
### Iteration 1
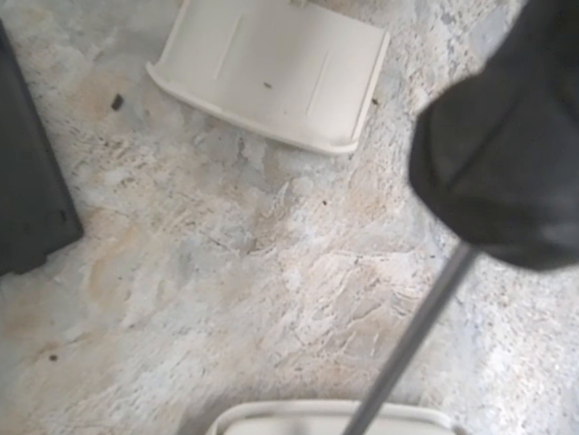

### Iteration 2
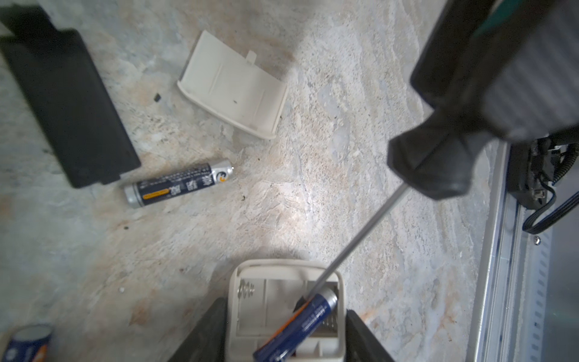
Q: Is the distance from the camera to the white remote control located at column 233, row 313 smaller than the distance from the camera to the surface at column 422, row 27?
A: yes
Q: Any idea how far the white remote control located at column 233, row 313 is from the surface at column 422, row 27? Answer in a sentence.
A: In the real scene, the white remote control located at column 233, row 313 and the surface at column 422, row 27 are separated by 24.9 centimetres, point to point.
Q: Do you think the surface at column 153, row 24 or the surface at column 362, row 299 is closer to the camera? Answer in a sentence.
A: Of the two, the surface at column 153, row 24 and the surface at column 362, row 299, the one nearest the camera is the surface at column 153, row 24.
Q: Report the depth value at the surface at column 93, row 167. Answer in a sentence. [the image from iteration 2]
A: Looking through the camera, the surface at column 93, row 167 is about 7.9 centimetres away.
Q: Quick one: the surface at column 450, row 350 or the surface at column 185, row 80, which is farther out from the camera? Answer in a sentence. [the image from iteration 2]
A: Of the surface at column 185, row 80 and the surface at column 450, row 350, the one farther from the camera is the surface at column 450, row 350.
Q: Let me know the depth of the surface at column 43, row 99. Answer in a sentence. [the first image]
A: The camera sees the surface at column 43, row 99 at a depth of 11.7 centimetres.
